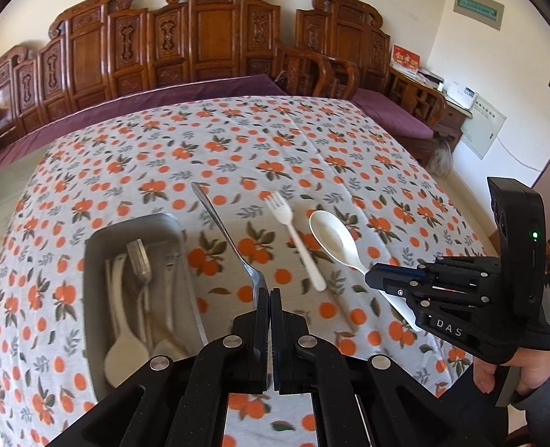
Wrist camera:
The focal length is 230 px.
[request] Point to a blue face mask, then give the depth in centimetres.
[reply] Blue face mask not visible
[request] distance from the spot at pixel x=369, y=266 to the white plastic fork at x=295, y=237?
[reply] 11.0 centimetres
